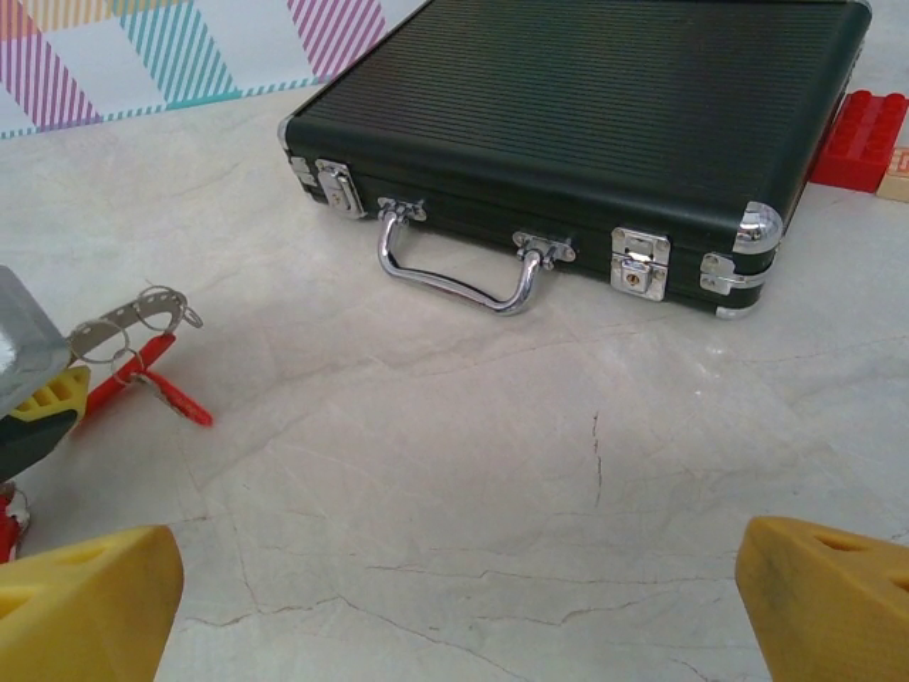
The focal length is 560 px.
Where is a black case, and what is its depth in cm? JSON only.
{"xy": [595, 98], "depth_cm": 29.9}
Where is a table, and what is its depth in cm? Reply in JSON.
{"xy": [470, 468], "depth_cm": 25.4}
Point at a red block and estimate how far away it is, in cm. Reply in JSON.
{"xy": [858, 141], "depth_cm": 30.3}
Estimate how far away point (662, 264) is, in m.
0.26
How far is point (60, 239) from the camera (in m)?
0.45
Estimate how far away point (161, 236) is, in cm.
42.6
